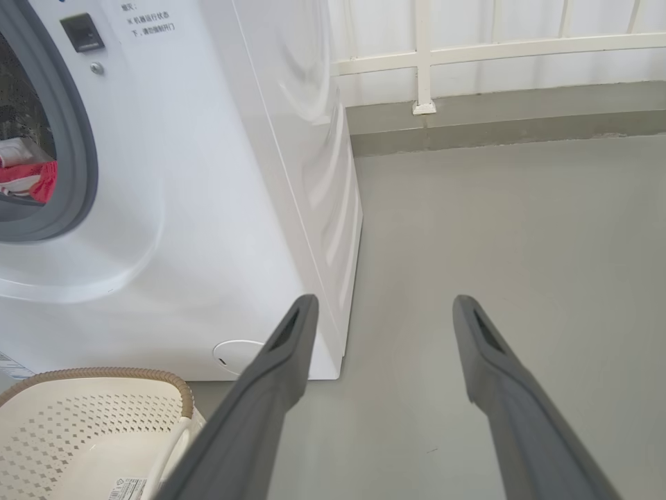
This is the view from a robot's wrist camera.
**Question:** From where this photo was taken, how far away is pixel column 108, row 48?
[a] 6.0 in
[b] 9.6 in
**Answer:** b

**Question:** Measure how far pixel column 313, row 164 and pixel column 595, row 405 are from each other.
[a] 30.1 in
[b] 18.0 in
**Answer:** b

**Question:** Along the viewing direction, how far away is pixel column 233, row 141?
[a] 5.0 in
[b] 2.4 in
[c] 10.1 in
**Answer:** c

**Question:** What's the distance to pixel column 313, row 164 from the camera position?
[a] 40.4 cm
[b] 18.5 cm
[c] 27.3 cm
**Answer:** a

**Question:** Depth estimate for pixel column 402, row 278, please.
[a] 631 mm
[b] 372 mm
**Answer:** a

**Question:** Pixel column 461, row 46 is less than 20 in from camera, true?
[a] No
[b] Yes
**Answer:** a

